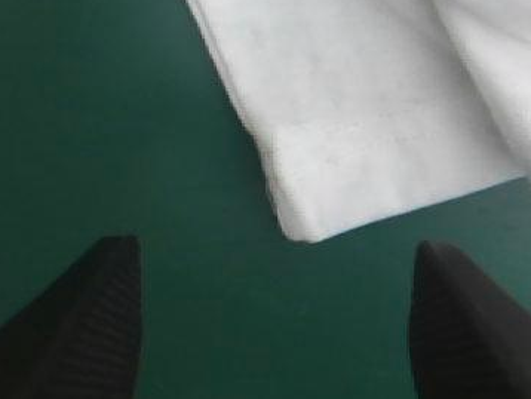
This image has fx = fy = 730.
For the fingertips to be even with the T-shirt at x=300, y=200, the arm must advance 5.3 centimeters.
